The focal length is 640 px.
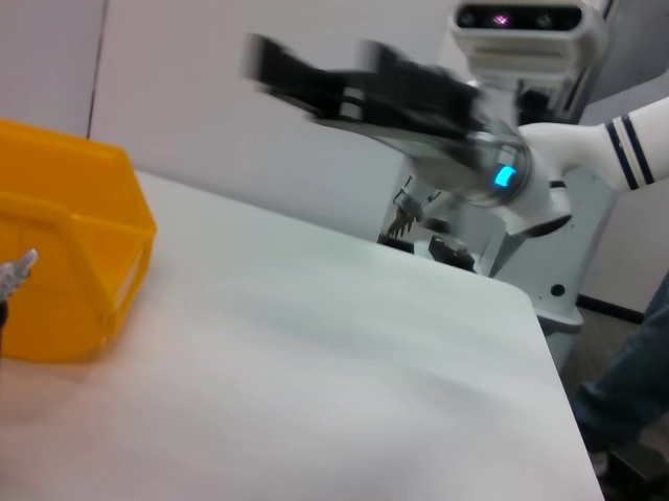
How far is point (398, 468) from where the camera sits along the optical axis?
16.92 inches

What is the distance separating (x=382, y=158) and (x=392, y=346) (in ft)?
1.01

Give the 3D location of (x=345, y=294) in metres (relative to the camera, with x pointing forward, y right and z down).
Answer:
(0.655, 0.019, 0.043)

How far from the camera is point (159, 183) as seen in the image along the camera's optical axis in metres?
0.82

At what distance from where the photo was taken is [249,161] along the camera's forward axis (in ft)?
2.71

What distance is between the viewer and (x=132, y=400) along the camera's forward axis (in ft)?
1.40

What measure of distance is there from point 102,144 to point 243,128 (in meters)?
0.33

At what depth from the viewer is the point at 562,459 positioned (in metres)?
0.49

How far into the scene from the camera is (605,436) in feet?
5.32

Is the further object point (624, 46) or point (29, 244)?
point (624, 46)

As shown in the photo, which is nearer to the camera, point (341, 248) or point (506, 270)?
point (341, 248)

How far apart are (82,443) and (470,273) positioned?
0.54 m

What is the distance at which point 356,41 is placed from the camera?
2.511ft

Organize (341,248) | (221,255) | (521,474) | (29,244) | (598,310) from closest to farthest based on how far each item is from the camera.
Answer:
(29,244), (521,474), (221,255), (341,248), (598,310)

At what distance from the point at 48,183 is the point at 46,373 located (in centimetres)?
15.7

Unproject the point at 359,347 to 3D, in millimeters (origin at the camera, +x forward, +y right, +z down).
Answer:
(564, 28, 84)

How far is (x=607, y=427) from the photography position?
160.8 centimetres

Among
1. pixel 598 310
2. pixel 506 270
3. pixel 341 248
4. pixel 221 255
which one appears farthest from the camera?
pixel 598 310

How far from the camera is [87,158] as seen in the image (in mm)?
497

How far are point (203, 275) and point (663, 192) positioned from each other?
2787 mm

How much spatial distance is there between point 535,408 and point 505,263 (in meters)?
1.61

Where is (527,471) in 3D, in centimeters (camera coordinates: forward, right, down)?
(46.4, 14.4, 15.8)

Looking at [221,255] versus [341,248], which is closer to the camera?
[221,255]
